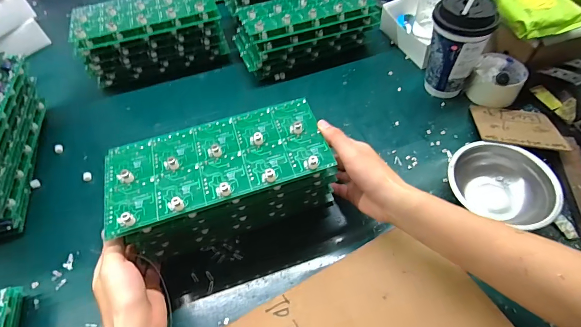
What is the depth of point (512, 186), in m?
0.405
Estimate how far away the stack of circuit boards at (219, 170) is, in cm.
40.3
